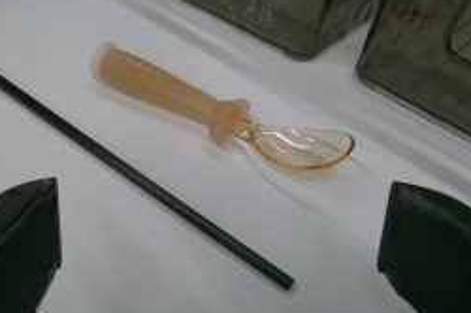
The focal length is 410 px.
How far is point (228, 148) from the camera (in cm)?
18.3
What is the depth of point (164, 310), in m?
0.136
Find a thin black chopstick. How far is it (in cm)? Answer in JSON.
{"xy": [25, 98], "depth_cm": 20.5}
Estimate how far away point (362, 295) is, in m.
0.138
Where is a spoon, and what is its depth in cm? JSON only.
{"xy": [300, 148], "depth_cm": 18.1}
